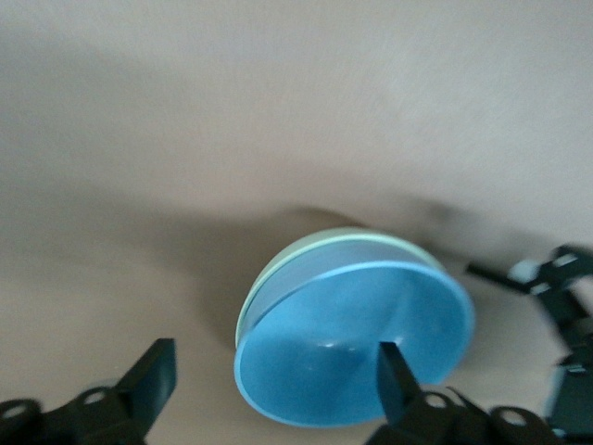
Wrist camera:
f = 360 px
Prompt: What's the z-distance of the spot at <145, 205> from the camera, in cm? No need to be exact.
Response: Roughly 22 cm

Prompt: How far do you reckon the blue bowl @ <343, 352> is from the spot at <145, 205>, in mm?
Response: Roughly 169 mm

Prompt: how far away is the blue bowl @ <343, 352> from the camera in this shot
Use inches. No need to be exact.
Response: Roughly 10 in

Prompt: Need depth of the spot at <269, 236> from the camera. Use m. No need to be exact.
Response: Roughly 0.24 m

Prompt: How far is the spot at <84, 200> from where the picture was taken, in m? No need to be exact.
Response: Roughly 0.22 m

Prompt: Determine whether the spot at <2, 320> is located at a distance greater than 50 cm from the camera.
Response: No

